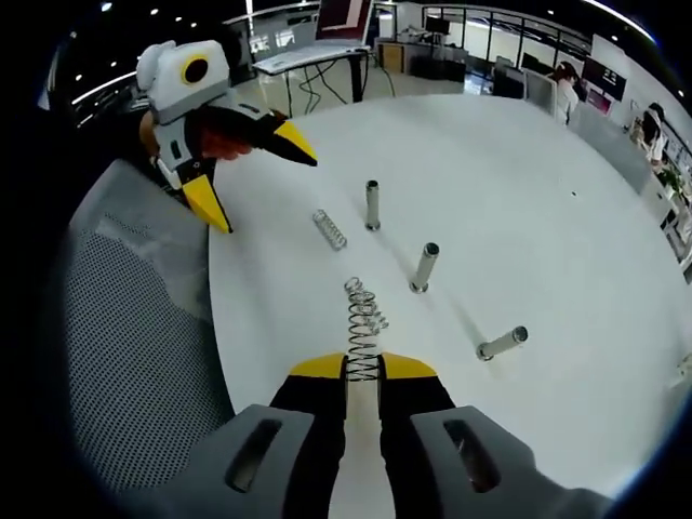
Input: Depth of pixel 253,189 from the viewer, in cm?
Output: 31.3 centimetres or so.
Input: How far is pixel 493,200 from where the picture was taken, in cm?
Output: 26.6 centimetres or so.
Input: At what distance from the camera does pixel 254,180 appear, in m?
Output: The depth is 0.328 metres.
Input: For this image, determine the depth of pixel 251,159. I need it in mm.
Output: 371 millimetres or so.
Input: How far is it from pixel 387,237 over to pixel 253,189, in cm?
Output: My estimate is 21.7 centimetres.
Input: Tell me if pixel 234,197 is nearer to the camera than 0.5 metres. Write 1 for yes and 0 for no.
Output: 1
